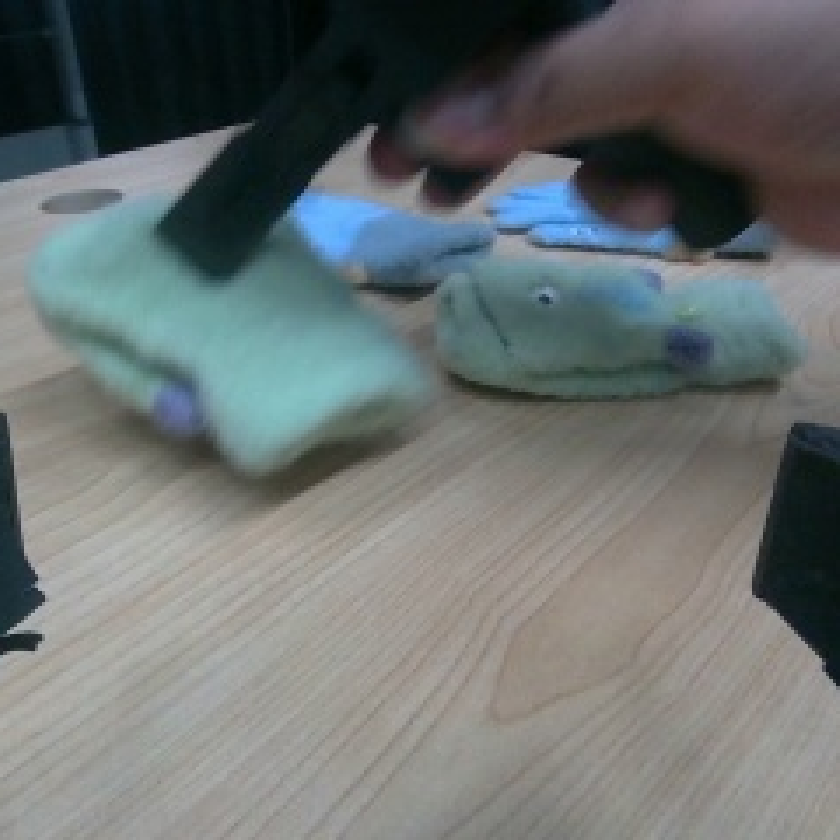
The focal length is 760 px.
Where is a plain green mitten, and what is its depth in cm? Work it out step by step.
Pixel: (253, 358)
Opposite edges: (103, 211), (331, 439)
Size in pixels = √((331 - 103)² + (439 - 211)²) = 322 px
Physical size ≈ 9.4 cm
Depth = focal length · physical size / size in pixels = 760 · 9.4 / 322 = 22.2 cm
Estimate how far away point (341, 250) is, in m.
0.342
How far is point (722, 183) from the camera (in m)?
0.182
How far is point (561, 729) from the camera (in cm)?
14.6
